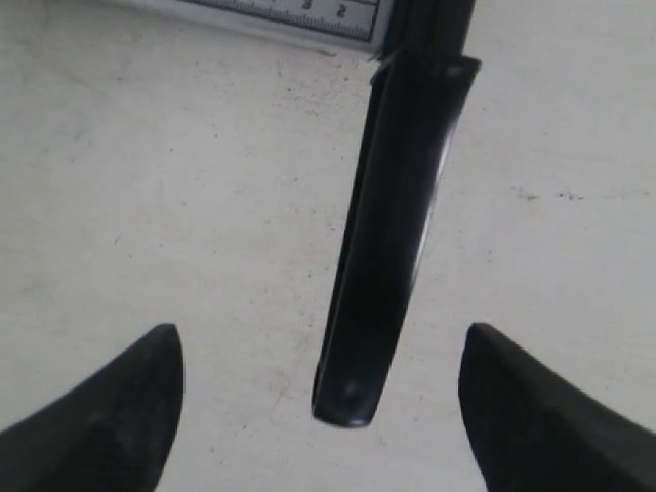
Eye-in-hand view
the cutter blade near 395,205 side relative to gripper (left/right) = right
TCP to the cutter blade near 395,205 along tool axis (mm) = 10
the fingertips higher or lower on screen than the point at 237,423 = higher
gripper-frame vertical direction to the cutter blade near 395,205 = up
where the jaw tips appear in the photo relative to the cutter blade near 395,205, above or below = below
